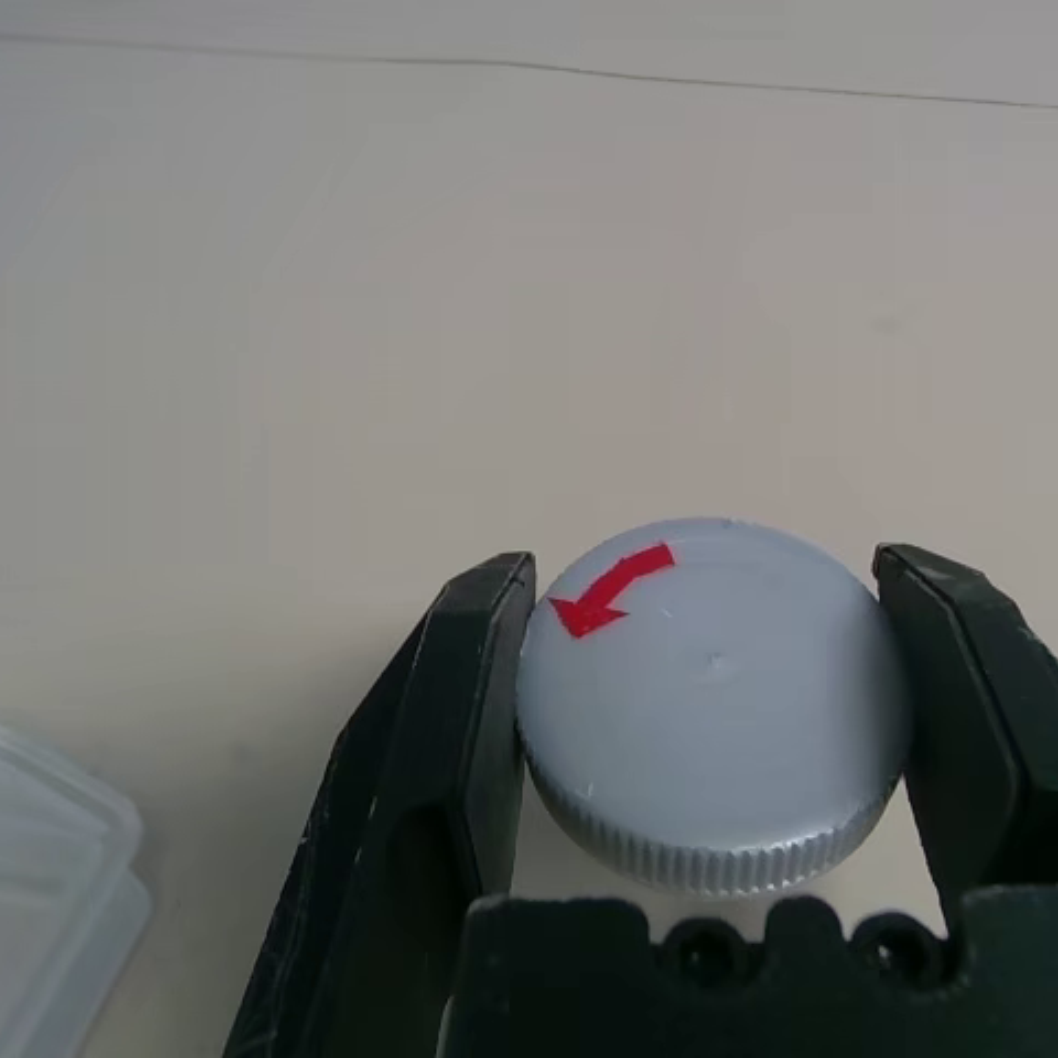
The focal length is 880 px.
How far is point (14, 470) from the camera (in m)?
0.214
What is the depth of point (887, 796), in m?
0.102
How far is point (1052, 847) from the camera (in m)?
0.081
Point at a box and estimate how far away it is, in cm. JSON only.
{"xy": [23, 882], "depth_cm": 14.6}
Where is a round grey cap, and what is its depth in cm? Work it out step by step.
Location: (713, 695)
Edges: (519, 706), (909, 706)
Size in the image = 909 - 519 = 390 px
Actual size ≈ 4.8 cm
Distance from the camera = focal length · actual size / size in the image = 880 · 4.8 / 390 = 10.8 cm
